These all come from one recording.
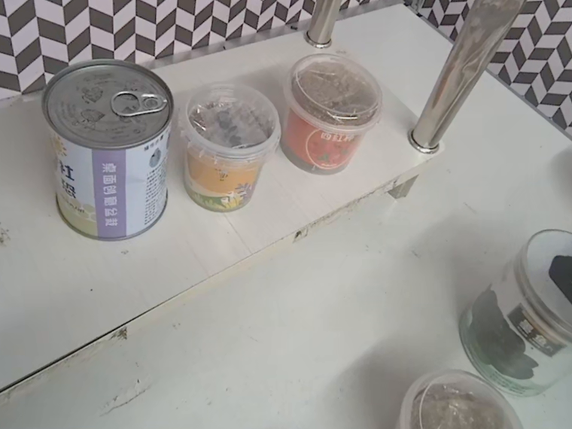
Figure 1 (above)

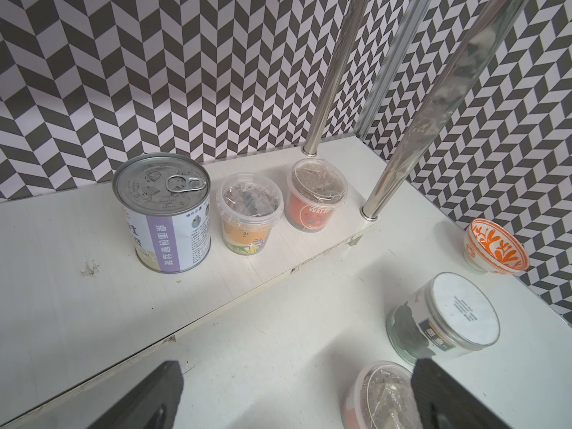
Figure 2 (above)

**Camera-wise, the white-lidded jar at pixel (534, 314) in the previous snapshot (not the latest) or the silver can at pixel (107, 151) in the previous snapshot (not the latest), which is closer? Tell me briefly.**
The silver can.

